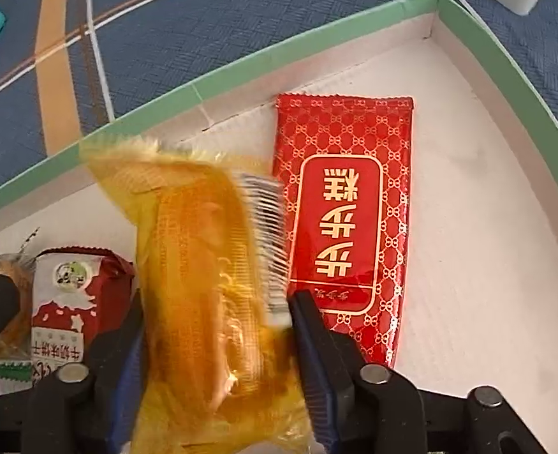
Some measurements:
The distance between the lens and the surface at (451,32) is 15 cm.
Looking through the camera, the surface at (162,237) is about 9 cm away.
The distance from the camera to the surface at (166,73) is 19 cm.
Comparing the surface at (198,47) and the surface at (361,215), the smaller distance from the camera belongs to the surface at (361,215).
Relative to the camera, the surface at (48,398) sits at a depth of 6 cm.
